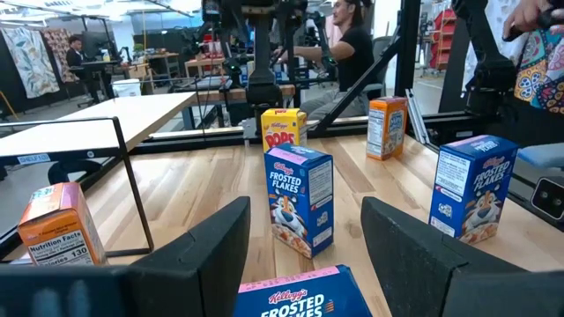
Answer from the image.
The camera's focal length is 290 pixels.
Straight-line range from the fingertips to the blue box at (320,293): 5.3 cm.
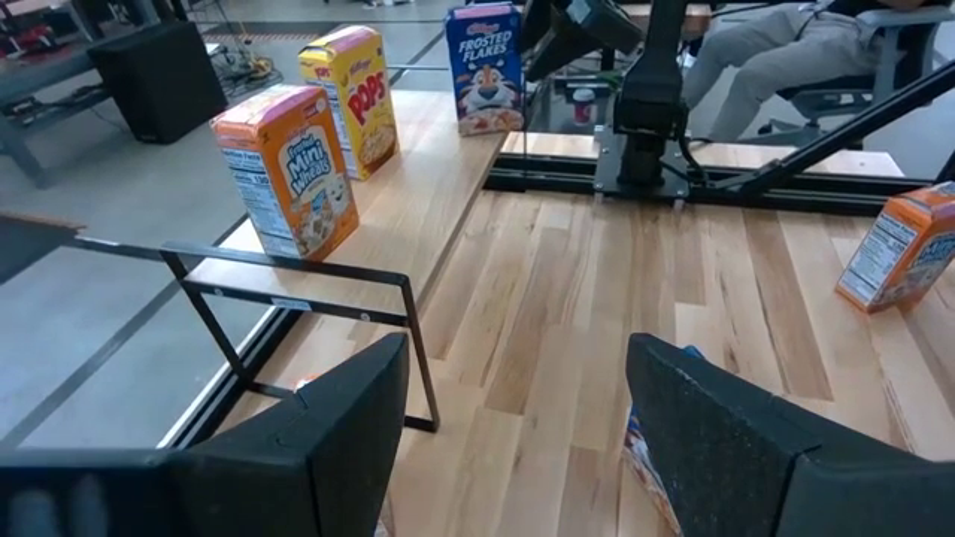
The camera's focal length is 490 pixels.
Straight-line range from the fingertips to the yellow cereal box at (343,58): 39.3 cm.
